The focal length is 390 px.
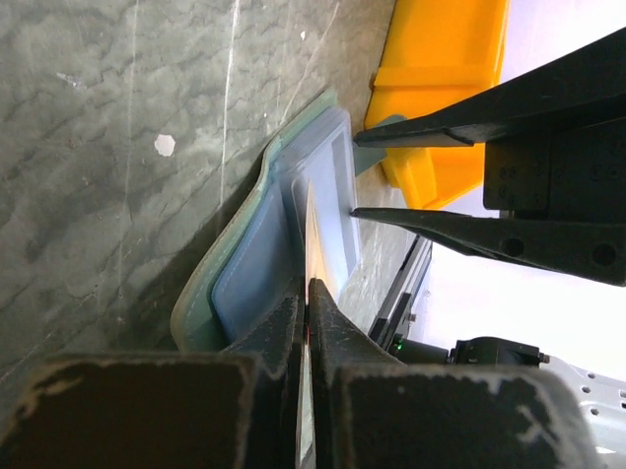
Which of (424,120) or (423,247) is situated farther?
(423,247)

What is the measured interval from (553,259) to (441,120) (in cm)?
7.7

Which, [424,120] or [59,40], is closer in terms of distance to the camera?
[59,40]

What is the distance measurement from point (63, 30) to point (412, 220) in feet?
0.495

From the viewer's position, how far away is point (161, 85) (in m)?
0.108

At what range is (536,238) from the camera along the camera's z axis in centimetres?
15.5

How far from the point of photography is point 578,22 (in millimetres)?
457

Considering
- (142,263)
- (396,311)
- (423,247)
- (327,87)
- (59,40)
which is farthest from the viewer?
(423,247)

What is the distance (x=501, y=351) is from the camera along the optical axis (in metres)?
0.367

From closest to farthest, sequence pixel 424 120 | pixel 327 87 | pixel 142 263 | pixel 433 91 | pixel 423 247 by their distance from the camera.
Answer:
pixel 142 263 → pixel 424 120 → pixel 327 87 → pixel 433 91 → pixel 423 247

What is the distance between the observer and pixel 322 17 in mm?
191

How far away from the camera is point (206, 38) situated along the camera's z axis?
0.122 metres

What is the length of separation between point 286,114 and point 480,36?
163 millimetres

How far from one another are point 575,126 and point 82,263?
18.8 centimetres

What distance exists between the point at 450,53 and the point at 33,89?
0.248 meters

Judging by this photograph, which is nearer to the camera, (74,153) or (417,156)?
(74,153)

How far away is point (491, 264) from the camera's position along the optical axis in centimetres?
64.1

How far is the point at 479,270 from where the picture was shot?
25.80 inches

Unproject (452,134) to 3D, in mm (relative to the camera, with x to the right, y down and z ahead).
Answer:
(67, -49, 187)

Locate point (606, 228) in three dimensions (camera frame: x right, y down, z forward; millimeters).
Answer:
(103, -2, 134)

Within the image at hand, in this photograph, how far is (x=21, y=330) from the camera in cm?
8.4

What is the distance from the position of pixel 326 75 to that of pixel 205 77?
3.81 inches

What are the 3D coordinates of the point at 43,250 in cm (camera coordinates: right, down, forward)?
(-6.1, 0.4, 8.6)
